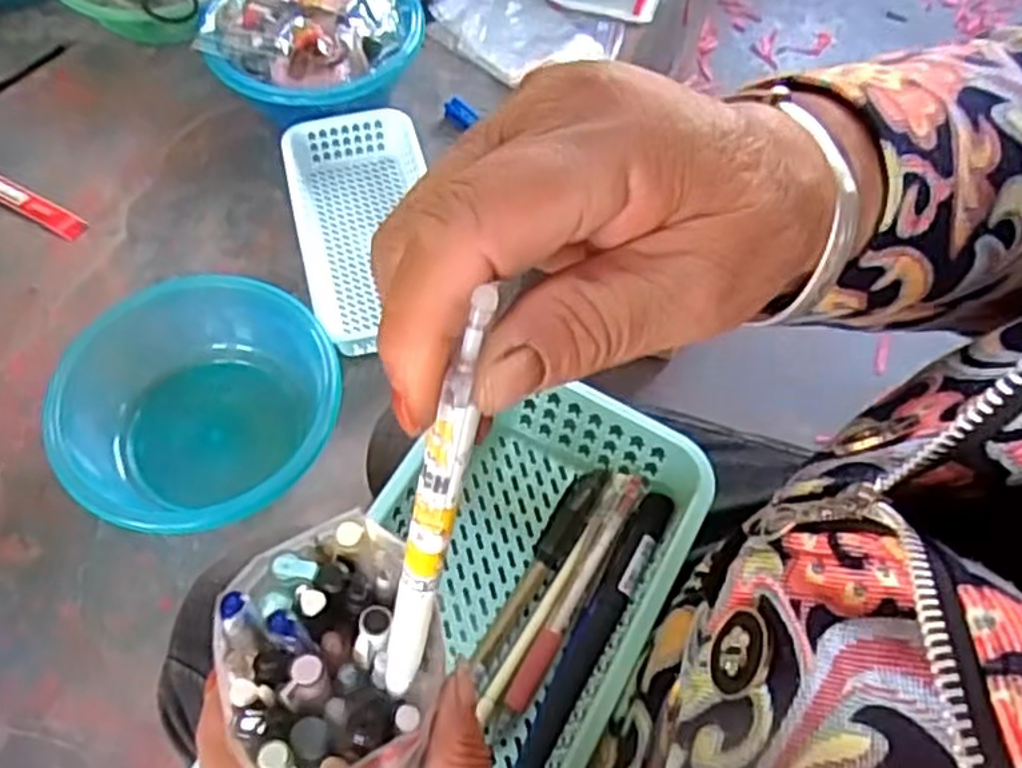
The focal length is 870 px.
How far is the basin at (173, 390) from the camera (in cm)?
71.4
